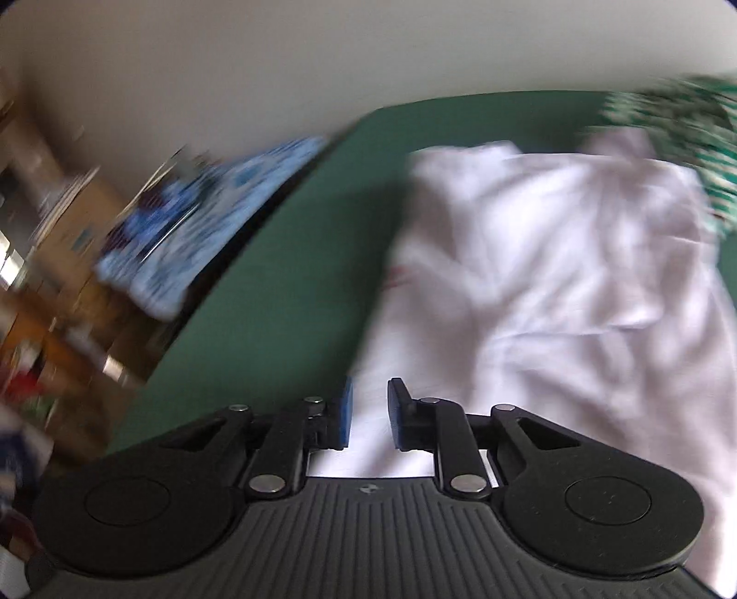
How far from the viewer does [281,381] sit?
24.4cm

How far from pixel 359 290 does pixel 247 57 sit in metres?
0.675

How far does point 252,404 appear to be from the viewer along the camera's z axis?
0.239 meters

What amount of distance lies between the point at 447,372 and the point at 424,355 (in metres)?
0.018

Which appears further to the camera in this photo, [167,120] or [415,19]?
[167,120]

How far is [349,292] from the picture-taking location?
11.06 inches

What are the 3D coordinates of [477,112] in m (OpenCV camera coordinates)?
(0.165, -0.288, 0.444)

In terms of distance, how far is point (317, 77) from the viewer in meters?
0.590

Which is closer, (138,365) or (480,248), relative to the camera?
(480,248)

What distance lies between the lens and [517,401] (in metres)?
0.165

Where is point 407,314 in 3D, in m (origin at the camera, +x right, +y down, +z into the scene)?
(0.026, 0.007, 0.220)

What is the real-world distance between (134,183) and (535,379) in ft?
5.237

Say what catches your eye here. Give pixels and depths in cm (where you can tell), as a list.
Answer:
- blue cloth (207,207): 62.0 cm
- bench (286,286): 31.8 cm
- shirt (552,276): 19.5 cm
- striped garment (667,120)

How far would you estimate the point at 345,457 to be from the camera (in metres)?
0.171

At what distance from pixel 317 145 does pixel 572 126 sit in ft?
1.674

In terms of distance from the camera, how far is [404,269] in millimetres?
242

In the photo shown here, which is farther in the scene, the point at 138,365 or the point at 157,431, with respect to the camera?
the point at 138,365

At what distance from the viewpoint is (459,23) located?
40.9cm
